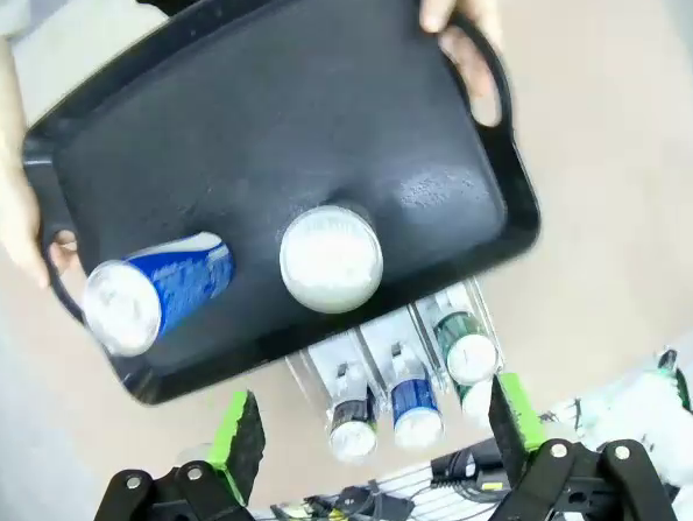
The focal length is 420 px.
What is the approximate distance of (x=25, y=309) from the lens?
55.5 cm

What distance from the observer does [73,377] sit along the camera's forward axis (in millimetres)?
573

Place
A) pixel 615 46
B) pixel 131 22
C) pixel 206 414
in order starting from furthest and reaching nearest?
pixel 131 22 > pixel 206 414 > pixel 615 46

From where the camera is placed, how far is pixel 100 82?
0.291 meters

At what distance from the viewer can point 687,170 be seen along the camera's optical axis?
46.3cm

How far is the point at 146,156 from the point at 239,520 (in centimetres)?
33.1

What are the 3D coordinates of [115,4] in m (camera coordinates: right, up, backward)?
(-0.922, 1.032, -1.290)

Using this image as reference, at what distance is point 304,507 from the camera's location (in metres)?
0.744

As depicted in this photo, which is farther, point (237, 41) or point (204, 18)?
point (237, 41)

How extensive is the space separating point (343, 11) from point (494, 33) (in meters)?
0.120

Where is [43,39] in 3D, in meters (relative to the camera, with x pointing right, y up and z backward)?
(-1.309, 0.965, -1.304)

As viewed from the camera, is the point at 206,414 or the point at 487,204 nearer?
the point at 487,204

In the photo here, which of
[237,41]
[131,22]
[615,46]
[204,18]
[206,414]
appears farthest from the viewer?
[131,22]

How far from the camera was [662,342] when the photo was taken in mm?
513

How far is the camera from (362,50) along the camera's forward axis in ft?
1.005

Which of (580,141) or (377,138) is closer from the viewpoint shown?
(377,138)

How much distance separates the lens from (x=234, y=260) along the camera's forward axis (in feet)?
1.137

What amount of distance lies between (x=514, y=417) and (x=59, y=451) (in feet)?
7.794

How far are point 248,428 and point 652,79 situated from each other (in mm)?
641

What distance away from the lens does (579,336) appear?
20.39 inches

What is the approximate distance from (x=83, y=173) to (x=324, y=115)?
0.760 ft

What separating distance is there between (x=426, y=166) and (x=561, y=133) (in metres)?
0.267

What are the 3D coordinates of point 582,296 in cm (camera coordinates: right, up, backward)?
(31.9, -4.8, -50.8)
